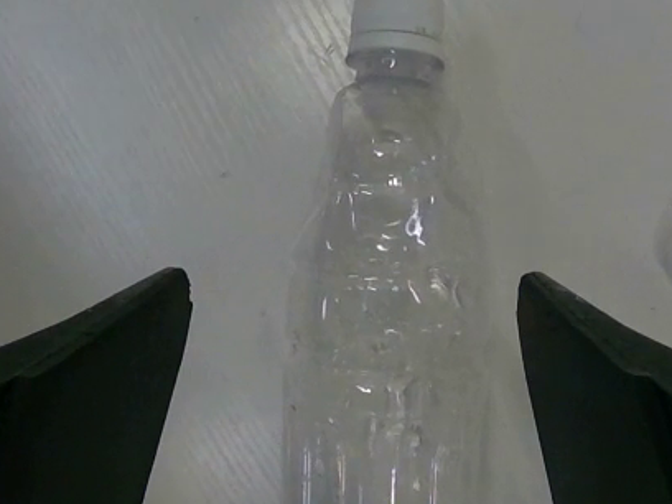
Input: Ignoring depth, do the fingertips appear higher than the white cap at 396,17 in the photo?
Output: no
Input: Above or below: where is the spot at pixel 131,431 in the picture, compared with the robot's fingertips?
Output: below
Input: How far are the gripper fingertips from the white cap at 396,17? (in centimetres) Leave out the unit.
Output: 9.4
